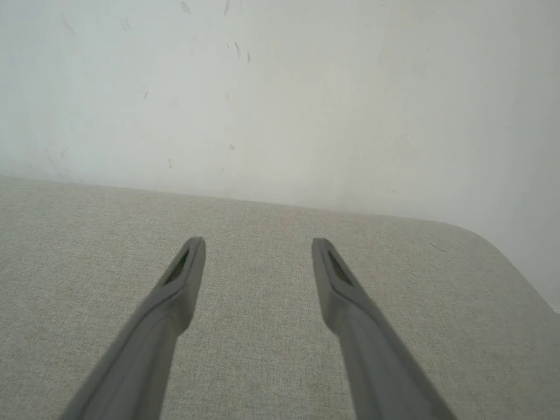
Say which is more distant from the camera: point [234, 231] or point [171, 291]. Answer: Point [234, 231]
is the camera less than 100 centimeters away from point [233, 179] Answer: Yes
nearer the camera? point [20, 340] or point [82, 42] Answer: Point [20, 340]
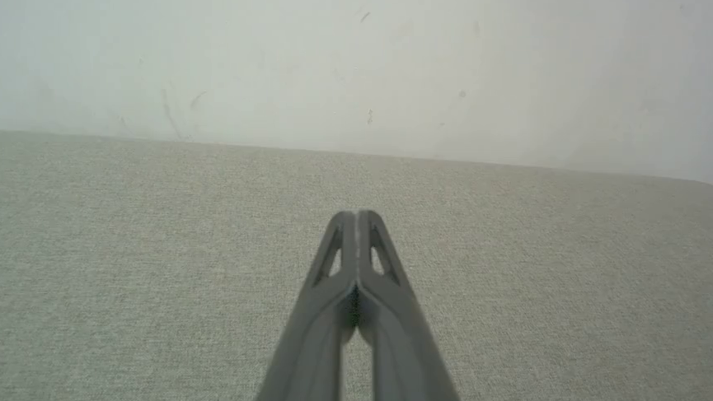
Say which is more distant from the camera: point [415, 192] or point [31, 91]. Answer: Point [31, 91]
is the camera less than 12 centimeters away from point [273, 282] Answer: No
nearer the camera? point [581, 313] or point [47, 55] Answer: Point [581, 313]
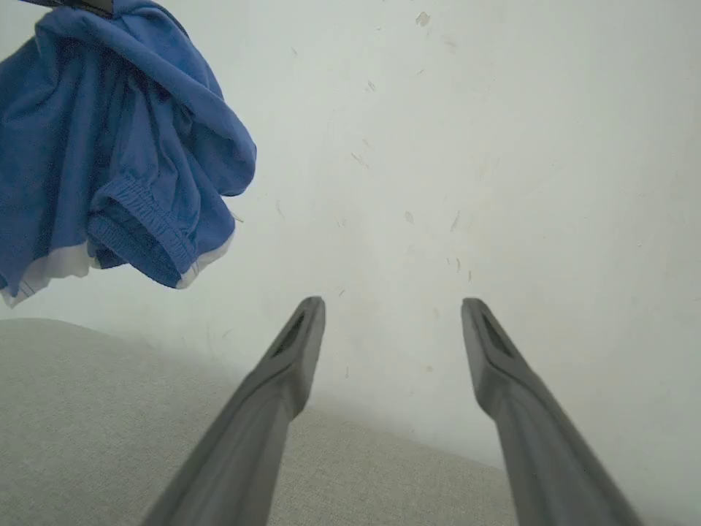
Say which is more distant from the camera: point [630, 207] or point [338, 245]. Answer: Point [338, 245]
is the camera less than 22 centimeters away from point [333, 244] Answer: No
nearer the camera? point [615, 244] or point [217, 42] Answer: Point [615, 244]
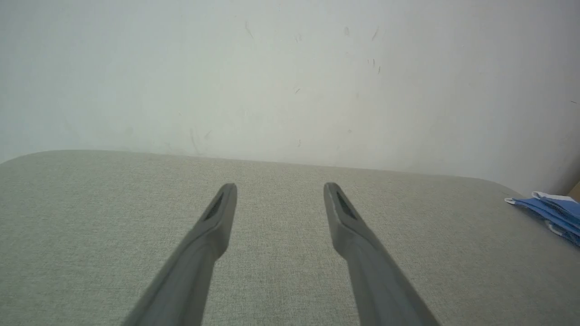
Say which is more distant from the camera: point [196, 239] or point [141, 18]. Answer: Point [141, 18]
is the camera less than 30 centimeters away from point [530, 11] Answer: No
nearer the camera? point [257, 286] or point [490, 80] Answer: Point [257, 286]
